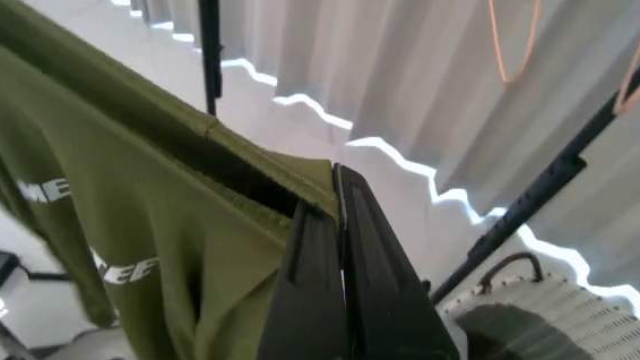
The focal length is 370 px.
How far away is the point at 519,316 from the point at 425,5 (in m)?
0.929

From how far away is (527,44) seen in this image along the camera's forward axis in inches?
40.86

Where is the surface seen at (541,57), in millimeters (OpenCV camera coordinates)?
(616, -343, 1049)

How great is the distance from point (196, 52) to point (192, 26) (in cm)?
12.1

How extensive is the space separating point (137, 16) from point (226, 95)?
80.9cm

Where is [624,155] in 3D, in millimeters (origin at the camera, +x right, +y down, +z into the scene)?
(860, -68, 1066)

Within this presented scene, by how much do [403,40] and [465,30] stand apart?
0.209 m

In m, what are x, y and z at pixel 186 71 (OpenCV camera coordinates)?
(-0.636, -0.512, 1.704)

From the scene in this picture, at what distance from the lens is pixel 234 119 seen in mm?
1559

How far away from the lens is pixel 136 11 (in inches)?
76.66

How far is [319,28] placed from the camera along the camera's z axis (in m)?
1.452

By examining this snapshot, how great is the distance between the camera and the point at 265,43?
1656mm

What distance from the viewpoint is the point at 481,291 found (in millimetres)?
699

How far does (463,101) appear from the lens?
127.3 cm

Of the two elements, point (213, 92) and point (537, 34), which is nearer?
point (213, 92)

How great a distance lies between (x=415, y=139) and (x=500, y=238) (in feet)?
2.754

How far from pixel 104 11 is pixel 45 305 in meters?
1.656

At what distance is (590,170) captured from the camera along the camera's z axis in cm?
113.2

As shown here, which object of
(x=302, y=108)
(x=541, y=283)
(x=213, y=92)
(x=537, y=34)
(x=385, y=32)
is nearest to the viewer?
(x=541, y=283)

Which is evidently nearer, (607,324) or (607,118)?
(607,118)

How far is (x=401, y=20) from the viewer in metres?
1.225

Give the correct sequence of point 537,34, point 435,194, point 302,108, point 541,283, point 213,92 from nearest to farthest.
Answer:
point 541,283 < point 213,92 < point 537,34 < point 435,194 < point 302,108

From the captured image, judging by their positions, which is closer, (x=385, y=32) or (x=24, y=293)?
(x=24, y=293)
